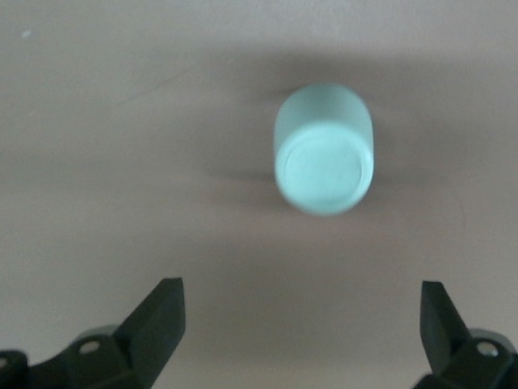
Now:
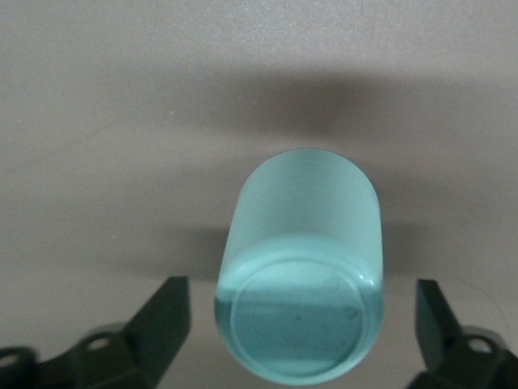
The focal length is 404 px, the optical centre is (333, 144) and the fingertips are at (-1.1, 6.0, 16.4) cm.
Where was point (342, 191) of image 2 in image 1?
[347, 104]
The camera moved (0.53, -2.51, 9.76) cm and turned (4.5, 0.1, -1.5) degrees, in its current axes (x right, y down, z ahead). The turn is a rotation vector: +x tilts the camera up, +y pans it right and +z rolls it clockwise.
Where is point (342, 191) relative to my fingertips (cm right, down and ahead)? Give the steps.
Match in image 1: (347, 104)
Lens distortion: small
Without the rotation = (347, 104) rotated by (-4.5, -0.1, 1.5) degrees = (347, 136)
Parallax in y = 136 - 191 = -55 px
Pixels from centre = 136 - 144 = -8 px
Depth = (focal length · move down - pixels from centre · move ahead) / parallax = (404 · (-2.51) - (-8) · 9.76) / (-55) = (-1014.04 - (-78.08)) / (-55) = -935.96 / (-55) = 17.0 cm
Right of the camera = (x - centre x) · depth / focal length = (342 - 333) · 17.0 / 404 = 0.4 cm
Down from the camera = (y - centre y) · depth / focal length = (191 - 144) · 17.0 / 404 = 2.0 cm
Offset = (right, down, depth) - fingertips = (0.4, 2.0, 17.0) - (-1.1, 6.0, 16.4) = (1.5, -4.0, 0.6) cm
Between the fingers? no
